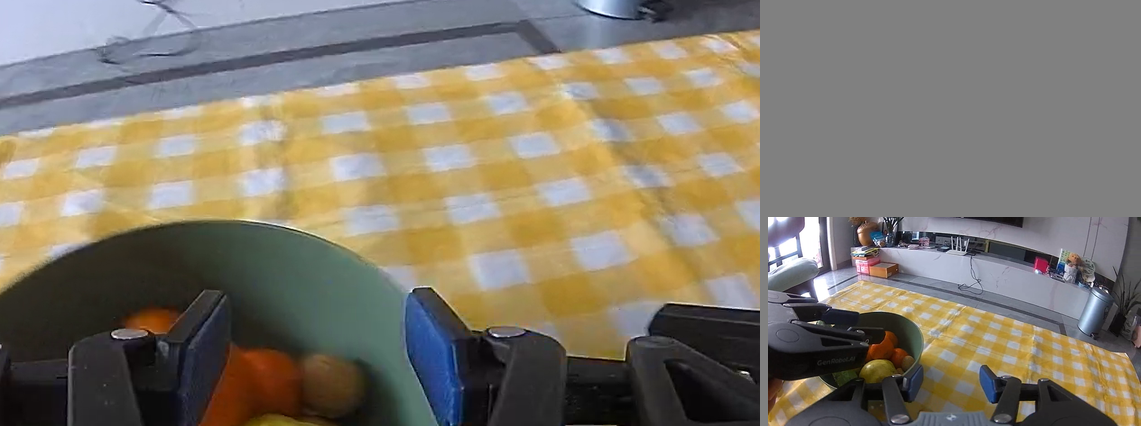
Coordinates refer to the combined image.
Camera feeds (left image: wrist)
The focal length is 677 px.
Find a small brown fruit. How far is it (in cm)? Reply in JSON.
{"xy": [334, 384], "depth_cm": 26.1}
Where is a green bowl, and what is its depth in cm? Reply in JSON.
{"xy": [278, 256], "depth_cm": 28.2}
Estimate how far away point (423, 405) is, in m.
0.22
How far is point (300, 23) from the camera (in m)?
1.66
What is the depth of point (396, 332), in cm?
24.3
